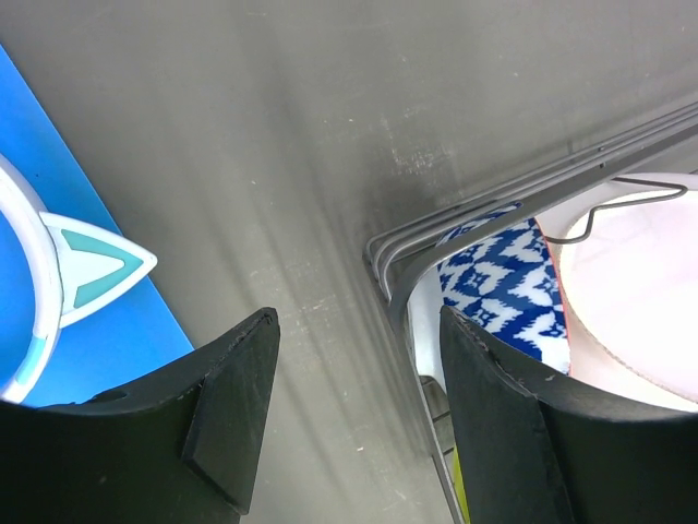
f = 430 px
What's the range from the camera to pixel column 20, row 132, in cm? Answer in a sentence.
The distance from the camera to pixel column 20, row 132 is 19.5 cm.
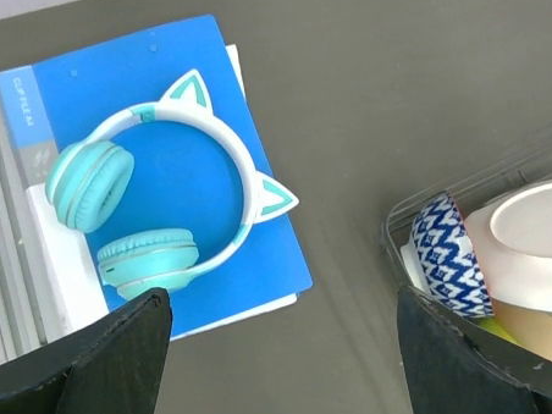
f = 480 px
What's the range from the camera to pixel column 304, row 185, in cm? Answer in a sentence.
The distance from the camera to pixel column 304, row 185 is 50.8 cm.
